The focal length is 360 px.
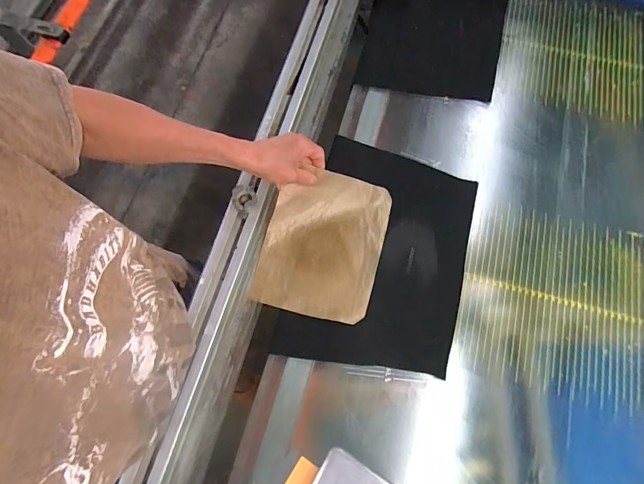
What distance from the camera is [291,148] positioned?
0.497m

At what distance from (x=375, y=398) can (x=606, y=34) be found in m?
0.916

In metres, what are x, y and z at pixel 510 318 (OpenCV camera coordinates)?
(0.290, 0.117, 0.552)

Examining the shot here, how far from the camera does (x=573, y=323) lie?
0.550 meters

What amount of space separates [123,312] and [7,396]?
0.351 feet

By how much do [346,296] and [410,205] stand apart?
196mm

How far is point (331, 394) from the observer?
0.515 metres

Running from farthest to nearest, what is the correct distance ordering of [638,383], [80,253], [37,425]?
[638,383] → [80,253] → [37,425]

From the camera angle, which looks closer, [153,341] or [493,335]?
[153,341]

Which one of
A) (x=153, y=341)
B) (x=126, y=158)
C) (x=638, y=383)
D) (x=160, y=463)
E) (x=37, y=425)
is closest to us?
(x=37, y=425)

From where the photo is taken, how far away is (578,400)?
1.686ft

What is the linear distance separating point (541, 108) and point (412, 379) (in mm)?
585

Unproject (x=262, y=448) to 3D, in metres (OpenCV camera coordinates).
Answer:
(-0.083, 0.285, 0.497)

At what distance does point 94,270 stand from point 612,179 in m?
0.806

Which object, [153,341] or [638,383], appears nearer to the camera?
[153,341]

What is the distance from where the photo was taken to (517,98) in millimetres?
716

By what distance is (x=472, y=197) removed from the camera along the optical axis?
0.622 metres

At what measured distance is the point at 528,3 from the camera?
834mm

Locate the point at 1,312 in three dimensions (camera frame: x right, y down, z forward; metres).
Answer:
(-0.178, 0.039, 0.200)

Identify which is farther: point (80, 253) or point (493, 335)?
point (493, 335)

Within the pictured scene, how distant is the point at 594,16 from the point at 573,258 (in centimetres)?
60.7

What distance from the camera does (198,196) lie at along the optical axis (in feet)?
4.879

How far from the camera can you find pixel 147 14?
1.766 metres
